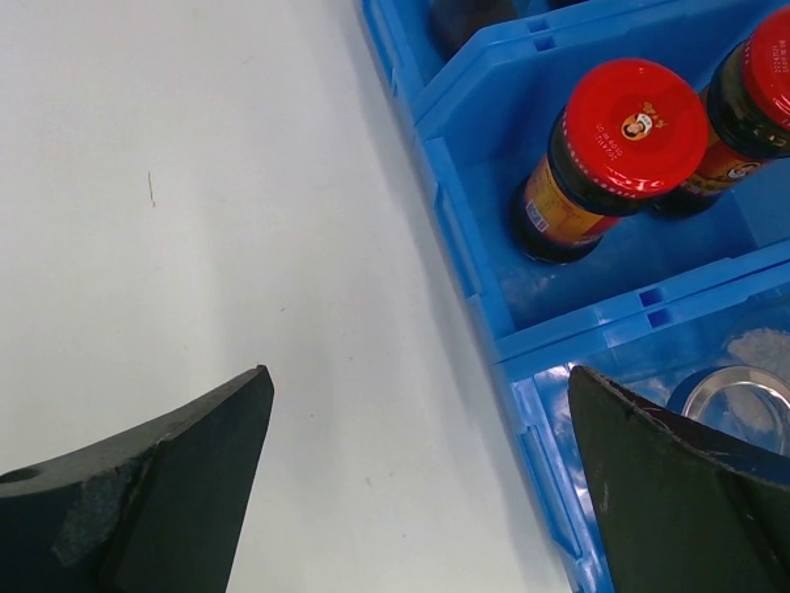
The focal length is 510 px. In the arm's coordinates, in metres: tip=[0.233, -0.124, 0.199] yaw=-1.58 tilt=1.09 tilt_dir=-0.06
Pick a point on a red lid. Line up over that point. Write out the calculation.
Red lid: pixel (634, 121)
Going straight down, the gripper lands at: (399, 406)
Error right in the image ≈ 0.103 m
Error up in the image ≈ 0.121 m
Image right, in the arm's axes = (cos(yaw), sin(yaw)) = (cos(-1.58), sin(-1.58)) = (-0.009, -1.000)
Image up, in the arm's axes = (-sin(yaw), cos(yaw)) = (1.000, -0.009)
Move = error right × image right + error up × image up = 0.103 × (-0.009, -1.000) + 0.121 × (1.000, -0.009) = (0.120, -0.104) m
Target = tip + move = (0.233, -0.124) + (0.120, -0.104) = (0.353, -0.228) m
Length of the move = √(0.120² + (-0.104)²) = 0.159 m
Lined up to begin with (within 0.02 m)? 0.159 ≥ 0.02, so no
